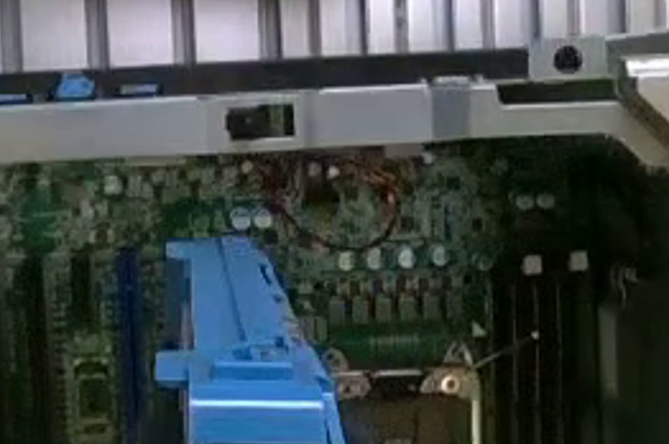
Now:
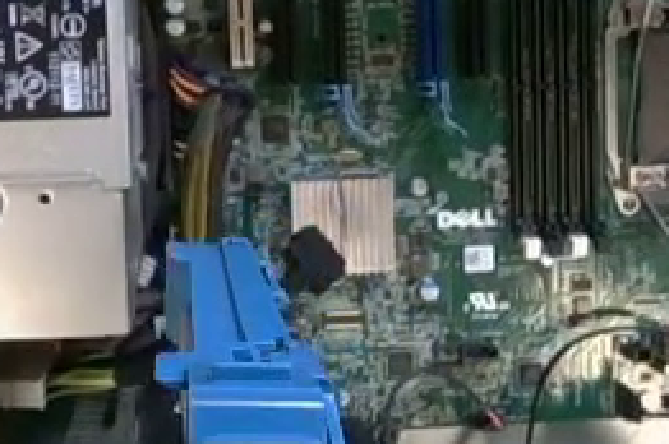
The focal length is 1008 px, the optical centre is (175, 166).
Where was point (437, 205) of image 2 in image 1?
out of view
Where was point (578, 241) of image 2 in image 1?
out of view
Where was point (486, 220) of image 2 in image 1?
out of view
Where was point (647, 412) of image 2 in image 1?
out of view
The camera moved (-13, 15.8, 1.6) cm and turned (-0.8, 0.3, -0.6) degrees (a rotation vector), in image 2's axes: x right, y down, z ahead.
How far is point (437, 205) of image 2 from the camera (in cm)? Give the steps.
Same point in image 1: out of view, so can't triangulate
Estimated depth: about 44.5 cm
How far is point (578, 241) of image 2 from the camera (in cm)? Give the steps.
Same point in image 1: out of view, so can't triangulate
Estimated depth: about 42.8 cm
